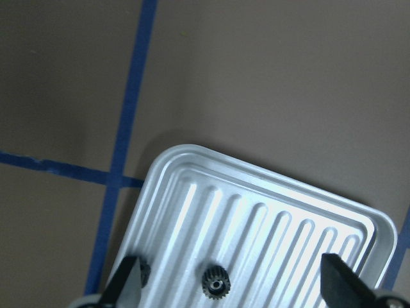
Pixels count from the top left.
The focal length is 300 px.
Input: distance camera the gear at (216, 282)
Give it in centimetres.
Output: The depth is 22.7 centimetres.
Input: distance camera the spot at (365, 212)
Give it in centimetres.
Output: The depth is 23.0 centimetres.
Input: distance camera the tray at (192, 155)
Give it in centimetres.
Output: The depth is 21.6 centimetres.
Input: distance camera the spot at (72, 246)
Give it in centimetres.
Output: The depth is 22.3 centimetres.
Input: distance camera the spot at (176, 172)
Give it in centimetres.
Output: The depth is 21.8 centimetres.
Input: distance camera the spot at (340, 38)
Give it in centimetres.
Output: The depth is 21.4 centimetres.
